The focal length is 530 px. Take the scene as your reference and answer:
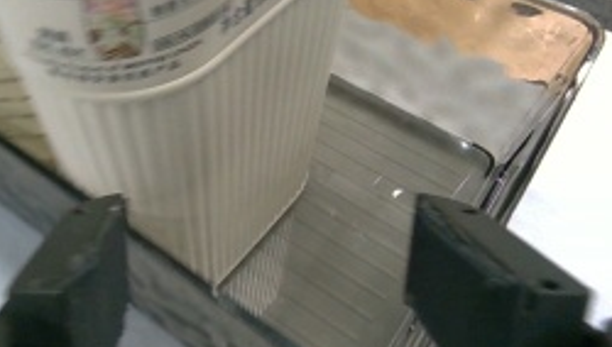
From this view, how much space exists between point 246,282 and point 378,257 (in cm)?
5.4

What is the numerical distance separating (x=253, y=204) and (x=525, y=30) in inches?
4.61

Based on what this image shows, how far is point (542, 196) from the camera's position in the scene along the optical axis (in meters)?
0.246

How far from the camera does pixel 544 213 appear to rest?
24.1cm

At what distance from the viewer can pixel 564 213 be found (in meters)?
0.242

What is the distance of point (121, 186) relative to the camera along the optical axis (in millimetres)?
119

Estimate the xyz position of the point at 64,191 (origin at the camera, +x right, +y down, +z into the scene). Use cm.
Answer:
(-6.3, 0.5, 13.1)

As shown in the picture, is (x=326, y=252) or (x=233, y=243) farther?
(x=326, y=252)

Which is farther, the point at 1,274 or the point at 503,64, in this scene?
the point at 503,64

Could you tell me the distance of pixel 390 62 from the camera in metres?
0.250

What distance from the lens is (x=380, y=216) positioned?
0.230 m

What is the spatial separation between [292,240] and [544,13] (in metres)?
0.121

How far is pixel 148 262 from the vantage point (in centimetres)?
13.5

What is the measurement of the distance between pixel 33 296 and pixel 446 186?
20.3 centimetres

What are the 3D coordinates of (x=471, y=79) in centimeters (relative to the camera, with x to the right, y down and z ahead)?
(6.6, -3.8, 23.3)

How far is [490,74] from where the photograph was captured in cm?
22.7

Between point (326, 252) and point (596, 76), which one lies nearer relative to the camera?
point (326, 252)
